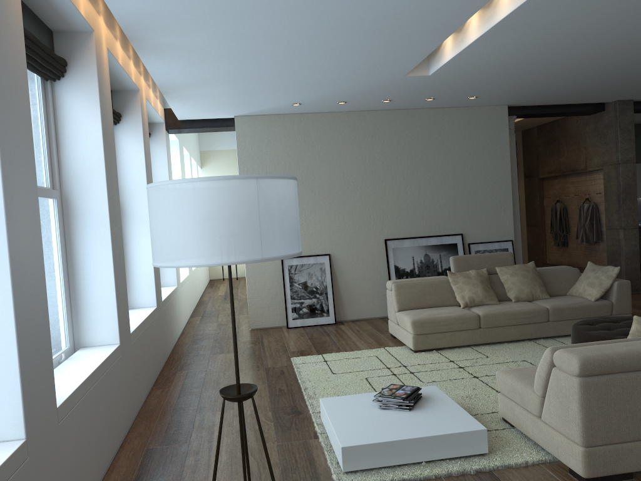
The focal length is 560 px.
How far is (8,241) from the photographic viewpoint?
2319 millimetres

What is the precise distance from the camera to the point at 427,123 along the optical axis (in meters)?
8.08

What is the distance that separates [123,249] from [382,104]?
14.4 feet

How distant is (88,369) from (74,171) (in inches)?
58.8

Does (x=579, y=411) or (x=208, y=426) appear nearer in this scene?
(x=579, y=411)

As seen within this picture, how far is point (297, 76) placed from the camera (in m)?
5.76

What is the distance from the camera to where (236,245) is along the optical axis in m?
2.30

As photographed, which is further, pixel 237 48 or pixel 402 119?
pixel 402 119

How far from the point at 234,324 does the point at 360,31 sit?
286cm

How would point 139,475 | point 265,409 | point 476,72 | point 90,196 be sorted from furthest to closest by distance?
point 476,72 → point 265,409 → point 90,196 → point 139,475

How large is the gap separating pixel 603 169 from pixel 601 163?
0.37 ft

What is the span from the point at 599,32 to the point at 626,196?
4.42m

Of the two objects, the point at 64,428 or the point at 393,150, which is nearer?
the point at 64,428

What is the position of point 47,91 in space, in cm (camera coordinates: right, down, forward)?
(-196, -107, 399)

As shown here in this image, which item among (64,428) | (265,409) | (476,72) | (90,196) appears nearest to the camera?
(64,428)

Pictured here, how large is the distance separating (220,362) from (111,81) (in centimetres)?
314

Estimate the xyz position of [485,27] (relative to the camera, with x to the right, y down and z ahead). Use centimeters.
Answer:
(140, -181, 470)

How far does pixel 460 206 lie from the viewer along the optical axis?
8.20 metres

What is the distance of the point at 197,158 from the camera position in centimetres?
1379

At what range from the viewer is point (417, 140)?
8.07 metres

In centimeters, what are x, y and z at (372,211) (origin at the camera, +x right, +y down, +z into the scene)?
(75, -42, 801)

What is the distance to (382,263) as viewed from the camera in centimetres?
806

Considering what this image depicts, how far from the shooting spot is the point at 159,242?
2.40 meters
